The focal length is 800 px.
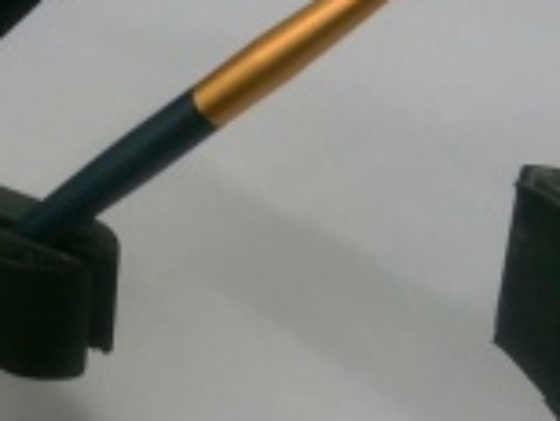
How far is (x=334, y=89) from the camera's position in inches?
11.98

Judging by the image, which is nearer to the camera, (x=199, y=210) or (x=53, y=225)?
(x=53, y=225)

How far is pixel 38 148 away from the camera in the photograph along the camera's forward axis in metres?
0.374

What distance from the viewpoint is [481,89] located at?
270mm

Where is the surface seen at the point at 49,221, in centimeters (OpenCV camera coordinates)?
(-4.0, 0.2, 13.3)

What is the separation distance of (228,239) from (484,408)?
0.111 metres

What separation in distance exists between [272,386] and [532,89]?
0.123m

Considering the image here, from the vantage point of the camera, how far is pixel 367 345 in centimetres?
22.2

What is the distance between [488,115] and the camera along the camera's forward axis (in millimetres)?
261

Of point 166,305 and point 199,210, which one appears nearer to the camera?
point 166,305

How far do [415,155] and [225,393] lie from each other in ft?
0.319

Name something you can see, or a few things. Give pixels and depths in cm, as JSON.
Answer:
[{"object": "stick", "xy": [272, 56], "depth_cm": 9.8}]

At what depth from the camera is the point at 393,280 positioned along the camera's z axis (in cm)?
23.3

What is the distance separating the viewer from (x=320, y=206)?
0.876 feet

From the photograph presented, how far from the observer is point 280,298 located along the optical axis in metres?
0.248

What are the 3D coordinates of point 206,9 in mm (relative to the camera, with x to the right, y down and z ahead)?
(-37, -98, 390)

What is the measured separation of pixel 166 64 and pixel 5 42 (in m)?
0.151
